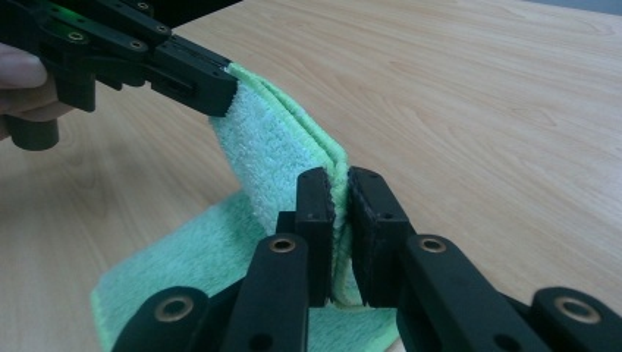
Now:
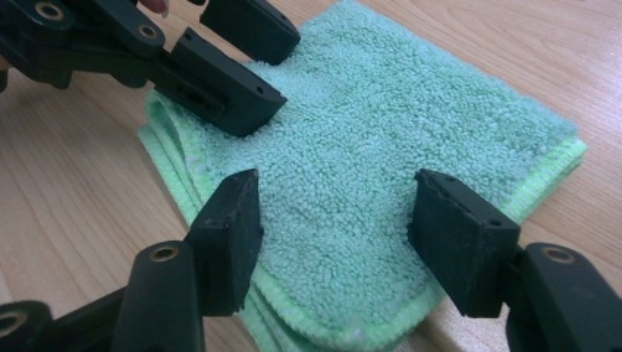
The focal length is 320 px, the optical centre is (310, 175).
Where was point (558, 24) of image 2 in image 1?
[533, 144]
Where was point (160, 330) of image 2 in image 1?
on the gripper
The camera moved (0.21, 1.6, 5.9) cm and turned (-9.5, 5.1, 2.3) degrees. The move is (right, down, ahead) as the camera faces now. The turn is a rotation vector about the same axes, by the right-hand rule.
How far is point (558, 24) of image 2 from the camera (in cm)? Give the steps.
Match in image 1: (533, 144)
Lens distortion: small
With the camera's turn undone = (533, 144) rotated by (9.5, -5.1, -2.3) degrees = (497, 84)
Shift in x = 497 - 558 = -61 px
Pixels from centre = 497 - 310 = 187 px
Depth = (focal length * move right - pixels from centre * move ahead) / shift = (320 * 0.21 - 187 * 5.9) / (-61) = (67.2 - 1103.3) / (-61) = -1036.1 / (-61) = 17.0 cm
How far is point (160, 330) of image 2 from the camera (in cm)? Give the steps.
Match in image 1: it moves with the camera, so can't triangulate
Depth by eye ~ 4.6 cm
